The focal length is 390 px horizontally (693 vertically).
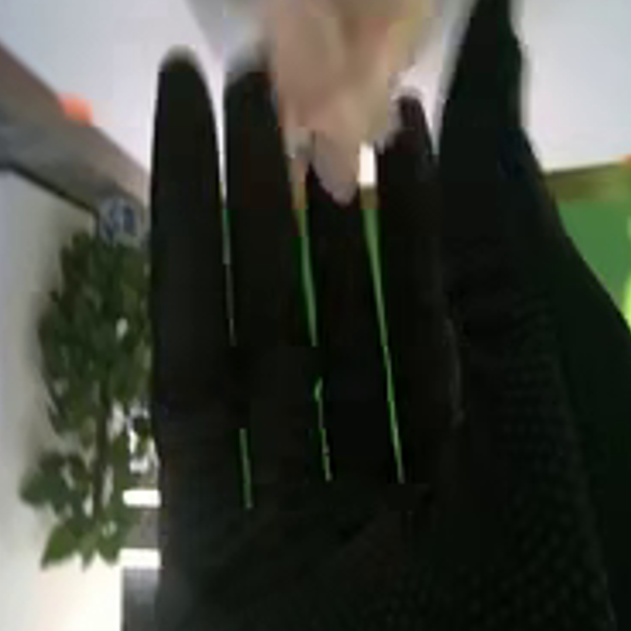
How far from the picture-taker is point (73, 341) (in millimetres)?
2520

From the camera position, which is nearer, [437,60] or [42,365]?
[437,60]

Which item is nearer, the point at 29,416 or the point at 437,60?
the point at 437,60

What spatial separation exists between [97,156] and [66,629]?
296.3cm

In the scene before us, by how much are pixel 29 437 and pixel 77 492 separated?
0.324m

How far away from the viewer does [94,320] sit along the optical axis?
253.9 centimetres

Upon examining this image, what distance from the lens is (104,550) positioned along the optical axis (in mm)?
2547

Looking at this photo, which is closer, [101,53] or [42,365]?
[101,53]

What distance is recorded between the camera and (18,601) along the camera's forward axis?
2.337 meters

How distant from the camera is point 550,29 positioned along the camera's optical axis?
0.454ft

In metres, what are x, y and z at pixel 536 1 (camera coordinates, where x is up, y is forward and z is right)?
(0.062, 0.128, 0.077)

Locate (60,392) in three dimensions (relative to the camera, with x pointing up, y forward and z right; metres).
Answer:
(-0.270, 2.512, -1.597)

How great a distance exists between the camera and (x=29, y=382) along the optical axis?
95.41 inches

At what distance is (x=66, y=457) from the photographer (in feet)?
8.220

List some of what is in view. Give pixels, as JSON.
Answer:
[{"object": "cream flower", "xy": [337, 60]}]

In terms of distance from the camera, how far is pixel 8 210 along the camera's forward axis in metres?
2.389

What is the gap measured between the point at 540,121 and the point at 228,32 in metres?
0.156

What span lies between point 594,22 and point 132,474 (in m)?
2.917
